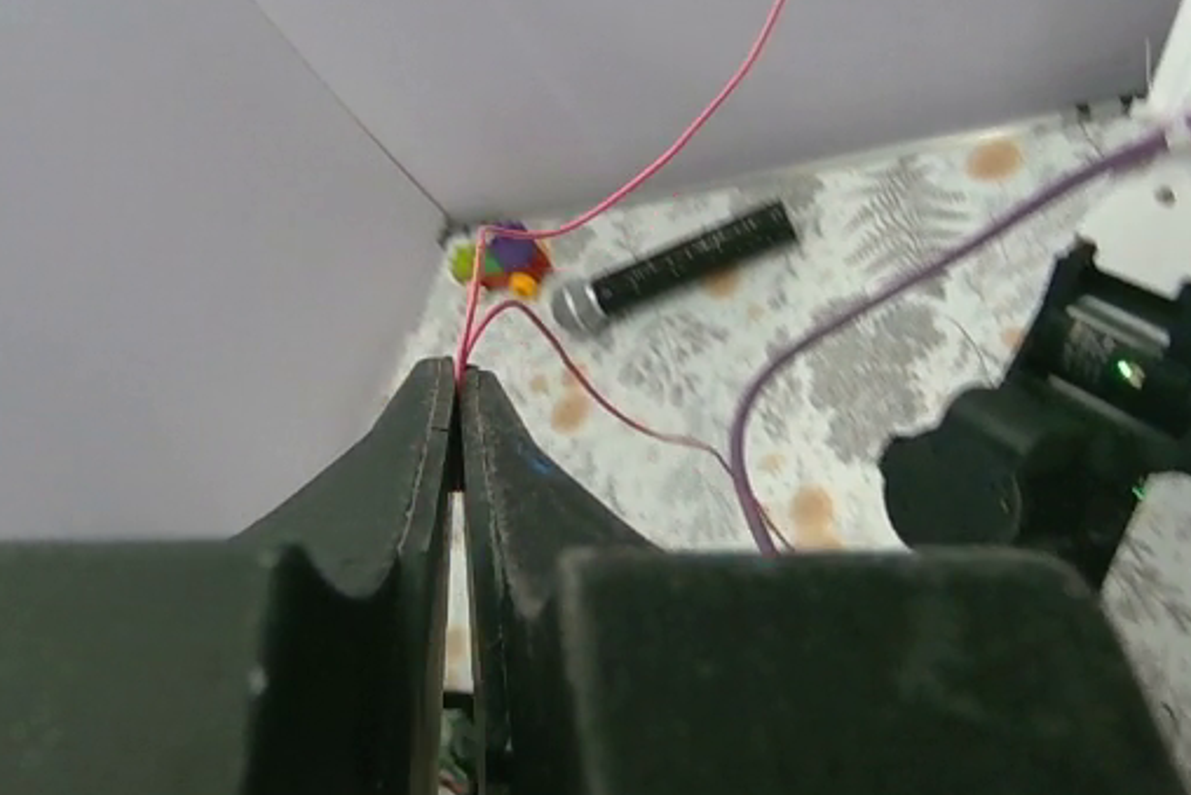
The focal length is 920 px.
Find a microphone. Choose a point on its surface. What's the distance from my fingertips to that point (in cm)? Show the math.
Where the fingertips would meet: pixel (458, 387), depth ≈ 14.9 cm
Microphone: pixel (587, 303), depth ≈ 85.4 cm
Ahead = object depth - fingertip depth = 85.4 - 14.9 = 70.5 cm
Right of the fingertips ≈ 11.3 cm
Down from the fingertips ≈ 0.8 cm
Straight-line distance = √(ahead² + right² + down²) = √(70.5² + 11.3² + 0.8²) = 71.4 cm
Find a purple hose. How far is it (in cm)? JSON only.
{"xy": [1138, 151], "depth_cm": 35.6}
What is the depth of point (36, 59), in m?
0.750
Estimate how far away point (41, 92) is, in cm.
75.0
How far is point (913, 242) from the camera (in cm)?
74.2
